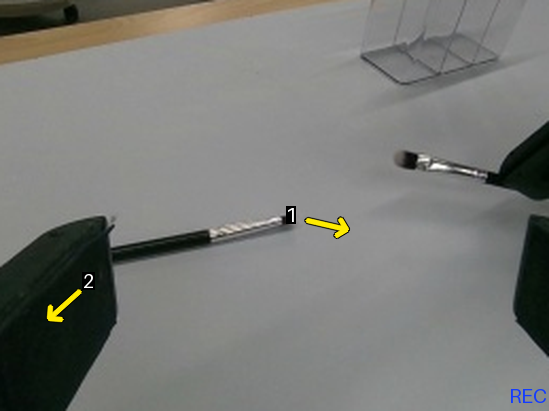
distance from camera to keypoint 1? 26.3 centimeters
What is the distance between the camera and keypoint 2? 7.1 centimeters
